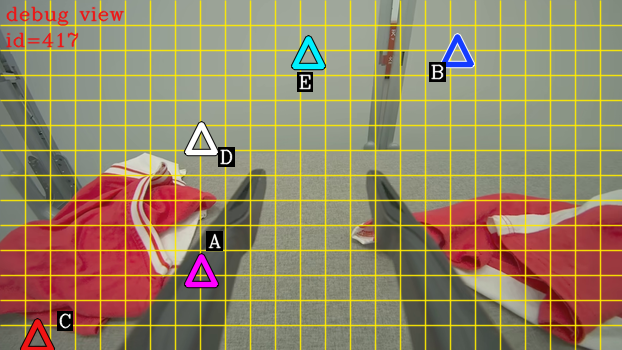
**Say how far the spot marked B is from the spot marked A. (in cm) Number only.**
76.6

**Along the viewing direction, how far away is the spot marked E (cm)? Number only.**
62.6

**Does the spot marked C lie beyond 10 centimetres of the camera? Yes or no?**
Yes

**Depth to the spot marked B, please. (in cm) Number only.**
61.8

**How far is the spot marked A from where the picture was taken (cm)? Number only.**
6.4

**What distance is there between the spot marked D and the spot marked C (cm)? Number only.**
60.9

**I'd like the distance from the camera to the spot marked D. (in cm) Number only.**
74.4

